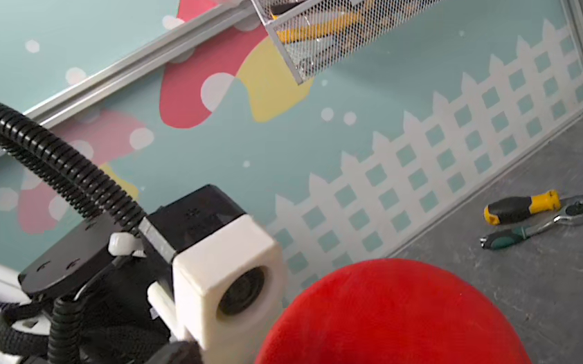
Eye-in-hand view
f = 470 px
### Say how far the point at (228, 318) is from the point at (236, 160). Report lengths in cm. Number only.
56.7

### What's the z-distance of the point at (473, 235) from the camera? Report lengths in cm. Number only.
66.2

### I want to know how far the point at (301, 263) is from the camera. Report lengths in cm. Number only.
81.9

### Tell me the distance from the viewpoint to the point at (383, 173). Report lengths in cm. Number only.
78.3

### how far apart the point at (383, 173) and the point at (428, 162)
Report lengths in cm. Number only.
8.4

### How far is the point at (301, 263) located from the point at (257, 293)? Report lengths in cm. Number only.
63.8

